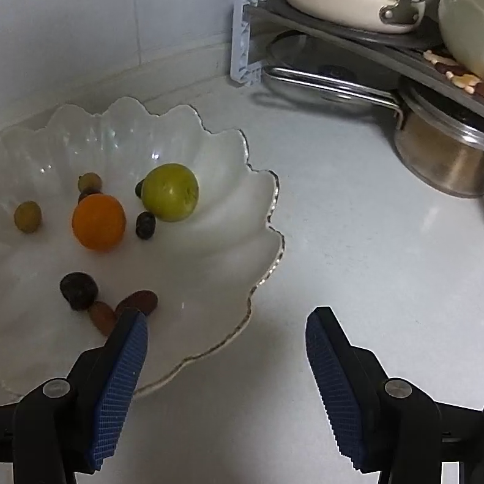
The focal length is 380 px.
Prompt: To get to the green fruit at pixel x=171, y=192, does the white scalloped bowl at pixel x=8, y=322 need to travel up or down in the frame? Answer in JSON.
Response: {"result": "up"}

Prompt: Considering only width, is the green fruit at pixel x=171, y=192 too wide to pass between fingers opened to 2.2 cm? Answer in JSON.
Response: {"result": true}

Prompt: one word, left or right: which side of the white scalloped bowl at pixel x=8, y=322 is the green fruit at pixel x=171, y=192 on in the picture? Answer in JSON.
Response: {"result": "right"}

